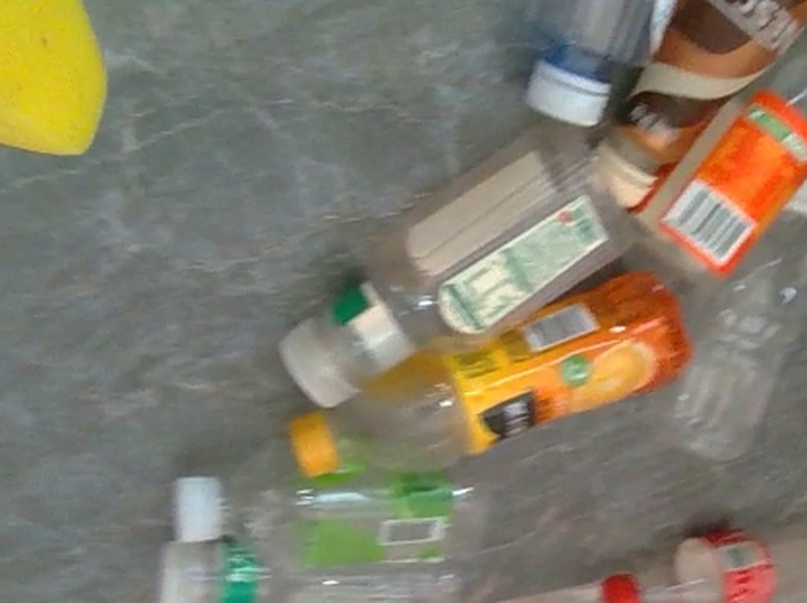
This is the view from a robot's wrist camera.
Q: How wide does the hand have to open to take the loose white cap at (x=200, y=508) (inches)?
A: 0.9
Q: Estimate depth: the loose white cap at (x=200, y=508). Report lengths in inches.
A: 14.4
